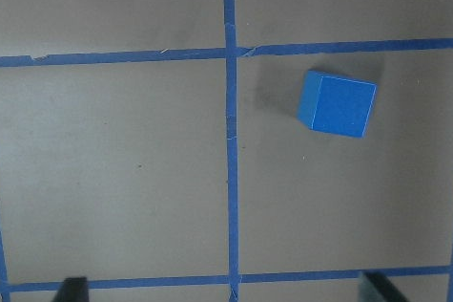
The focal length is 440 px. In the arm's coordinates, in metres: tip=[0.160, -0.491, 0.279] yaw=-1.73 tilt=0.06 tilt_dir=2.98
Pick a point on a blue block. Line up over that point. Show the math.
Blue block: at (335, 105)
Where the gripper would land: (201, 140)
Offset right in the picture ≈ 0.115 m
Offset up in the picture ≈ 0.039 m
Picture right, in the arm's axes = (cos(yaw), sin(yaw)) = (cos(-1.73), sin(-1.73)) = (-0.159, -0.987)
Picture up, in the arm's axes = (-sin(yaw), cos(yaw)) = (0.987, -0.159)
Move = offset right * picture right + offset up * picture up = 0.115 * (-0.159, -0.987) + 0.039 * (0.987, -0.159) = (0.020, -0.120) m
Target = tip + move = (0.160, -0.491) + (0.020, -0.120) = (0.180, -0.611) m
Distance to move = sqrt(0.020^2 + (-0.120)^2) = 0.122 m
Lined up to begin with (within 0.02 m)? 0.122 >= 0.02, so no
